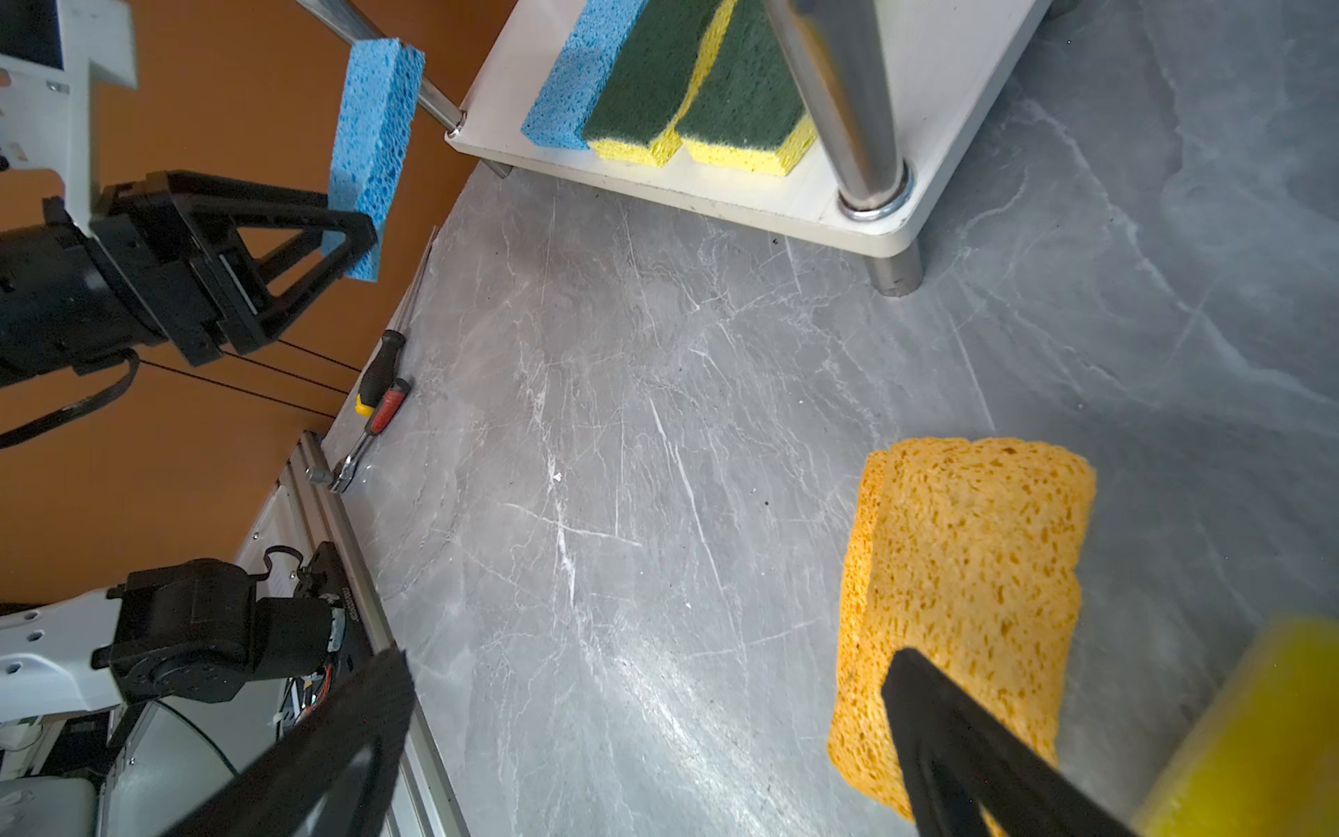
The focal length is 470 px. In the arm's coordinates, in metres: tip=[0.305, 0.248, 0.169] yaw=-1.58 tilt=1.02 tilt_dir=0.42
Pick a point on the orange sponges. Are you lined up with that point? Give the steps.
Orange sponges: pixel (971, 579)
Where the gripper would land if lowered straight down: (838, 646)
Error right in the image ≈ 0.058 m
Error up in the image ≈ 0.020 m
Image right, in the arm's axes = (cos(yaw), sin(yaw)) = (cos(-1.58), sin(-1.58)) = (-0.009, -1.000)
Image up, in the arm's axes = (-sin(yaw), cos(yaw)) = (1.000, -0.009)
Move = error right · image right + error up · image up = 0.058 · (-0.009, -1.000) + 0.020 · (1.000, -0.009) = (0.019, -0.058) m
New position = tip + move = (0.305, 0.248) + (0.019, -0.058) = (0.324, 0.190) m
Length of the move = √(0.019² + (-0.058)²) = 0.061 m
Lined up (within 0.02 m)? 0.061 ≥ 0.02, so no
